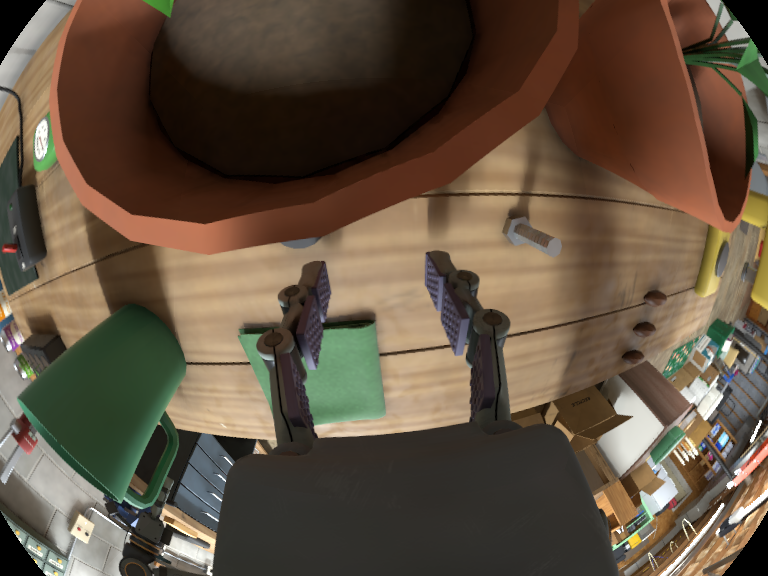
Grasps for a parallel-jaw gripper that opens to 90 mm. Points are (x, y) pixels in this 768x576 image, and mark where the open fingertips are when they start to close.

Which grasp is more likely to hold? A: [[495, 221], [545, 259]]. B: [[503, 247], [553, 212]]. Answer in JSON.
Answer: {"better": "A", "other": "blocked"}

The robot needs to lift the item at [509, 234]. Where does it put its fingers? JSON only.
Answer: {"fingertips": [[504, 206], [546, 258]]}

